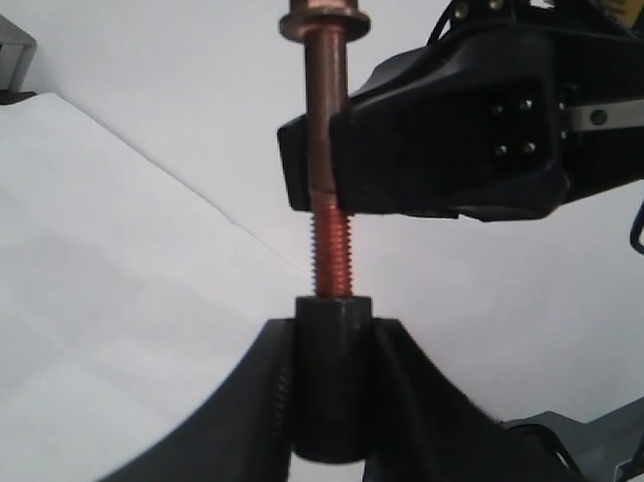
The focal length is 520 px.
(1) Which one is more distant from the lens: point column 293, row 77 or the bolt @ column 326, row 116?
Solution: Point column 293, row 77
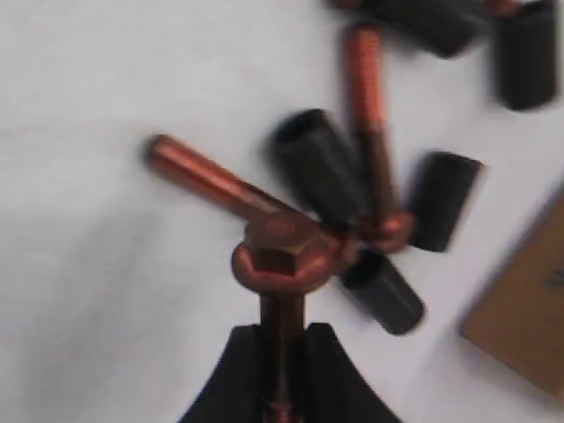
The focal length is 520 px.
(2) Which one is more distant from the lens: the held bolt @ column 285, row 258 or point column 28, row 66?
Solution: Point column 28, row 66
